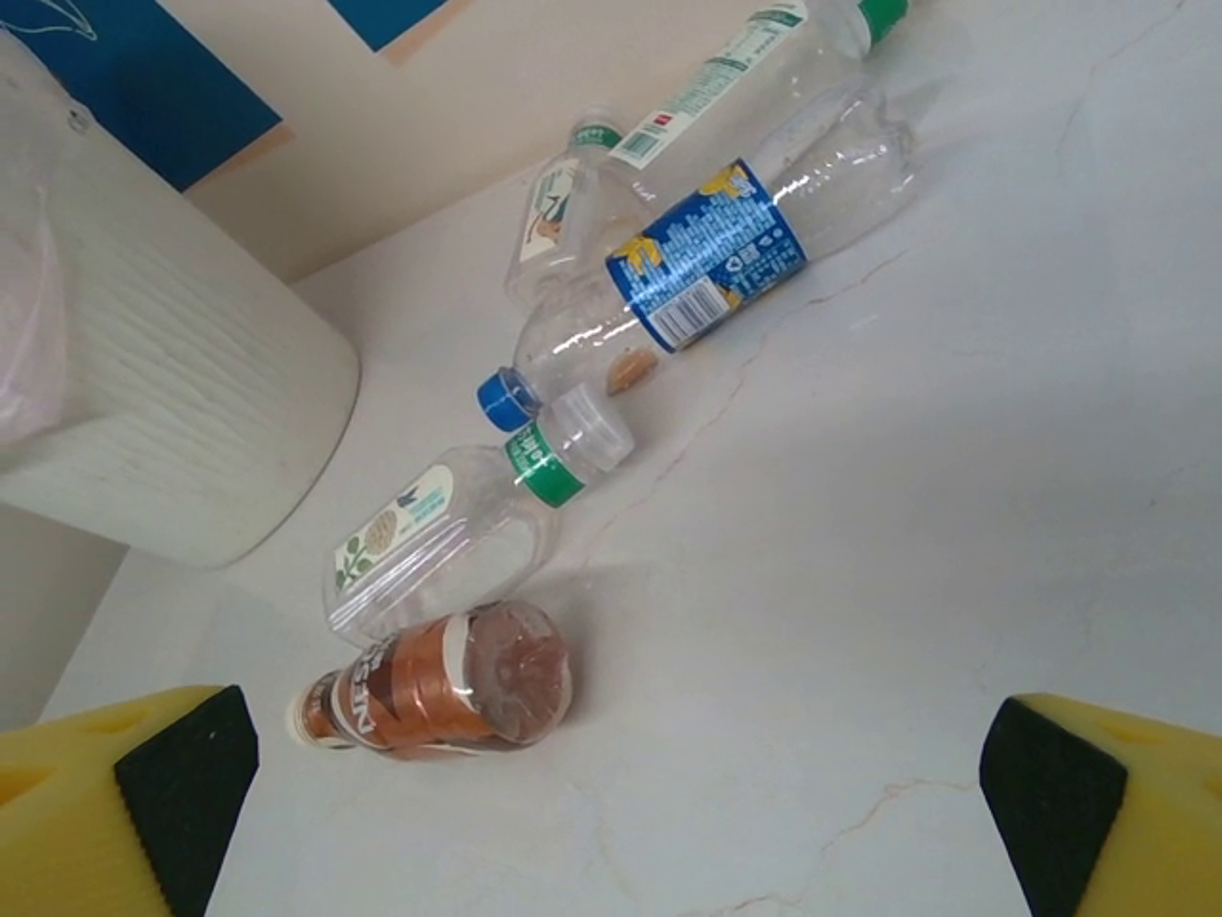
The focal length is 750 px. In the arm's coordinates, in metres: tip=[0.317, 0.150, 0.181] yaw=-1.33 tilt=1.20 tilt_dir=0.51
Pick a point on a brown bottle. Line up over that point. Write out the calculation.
Brown bottle: at (468, 682)
Where the gripper would land: (957, 891)
Error right in the picture ≈ -0.135 m
Error up in the picture ≈ 0.067 m
Picture right, in the arm's axes = (cos(yaw), sin(yaw)) = (cos(-1.33), sin(-1.33)) = (0.238, -0.971)
Picture up, in the arm's axes = (-sin(yaw), cos(yaw)) = (0.971, 0.238)
Move = error right × picture right + error up × picture up = -0.135 × (0.238, -0.971) + 0.067 × (0.971, 0.238) = (0.033, 0.147) m
Target = tip + move = (0.317, 0.150) + (0.033, 0.147) = (0.350, 0.297) m
Distance to move = √(0.033² + 0.147²) = 0.151 m
Lined up before the move (within 0.02 m)? 0.151 ≥ 0.02, so no
